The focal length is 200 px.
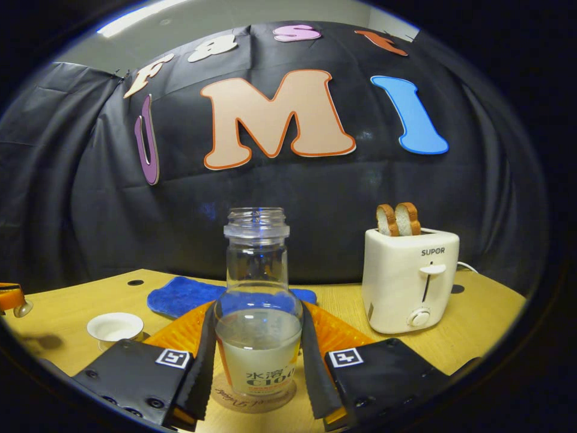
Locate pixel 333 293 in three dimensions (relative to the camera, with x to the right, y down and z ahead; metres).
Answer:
(0.118, 0.214, 0.433)

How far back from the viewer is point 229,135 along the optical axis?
0.43 m

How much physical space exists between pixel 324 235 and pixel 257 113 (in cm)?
37.7

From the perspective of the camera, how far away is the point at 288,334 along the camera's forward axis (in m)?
0.10

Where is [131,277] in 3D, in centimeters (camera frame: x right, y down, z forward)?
(-55.4, 25.0, 48.7)

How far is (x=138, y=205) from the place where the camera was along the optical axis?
1.692ft

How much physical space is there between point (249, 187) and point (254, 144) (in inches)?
4.72

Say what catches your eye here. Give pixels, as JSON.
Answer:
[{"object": "round cork coaster", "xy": [254, 406]}, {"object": "clear glass water bottle", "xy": [256, 312]}]

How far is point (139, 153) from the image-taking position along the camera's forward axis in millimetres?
487

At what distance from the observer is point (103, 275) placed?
1.716ft

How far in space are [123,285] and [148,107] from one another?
1.999 ft

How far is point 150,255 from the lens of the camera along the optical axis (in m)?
0.54

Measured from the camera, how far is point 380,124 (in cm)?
38.7

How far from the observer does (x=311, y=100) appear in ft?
1.30

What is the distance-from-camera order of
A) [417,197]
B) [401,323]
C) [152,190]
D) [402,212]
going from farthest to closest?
[152,190] > [417,197] > [402,212] > [401,323]

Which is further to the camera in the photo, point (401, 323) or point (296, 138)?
point (296, 138)

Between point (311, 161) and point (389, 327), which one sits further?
point (311, 161)

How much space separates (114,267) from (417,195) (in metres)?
1.12
